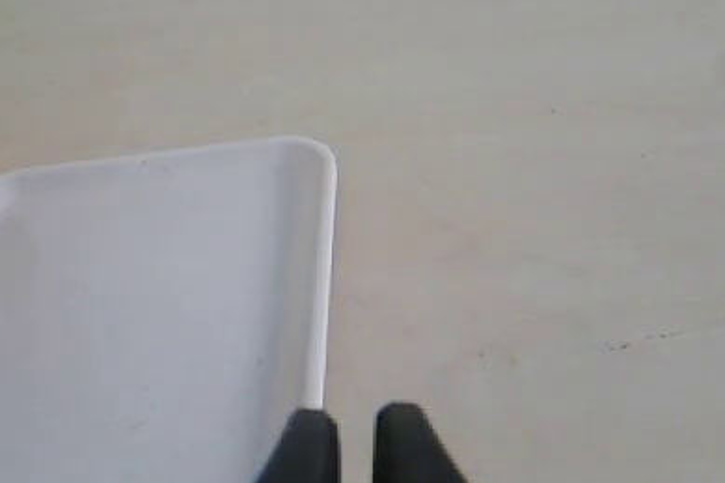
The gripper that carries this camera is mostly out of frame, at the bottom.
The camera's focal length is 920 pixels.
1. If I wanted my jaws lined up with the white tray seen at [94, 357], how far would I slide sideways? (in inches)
Left by 4.1 in.
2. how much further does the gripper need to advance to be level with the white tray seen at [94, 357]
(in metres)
About 0.239 m.
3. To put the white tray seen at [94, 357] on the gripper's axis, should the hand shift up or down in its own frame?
Down.
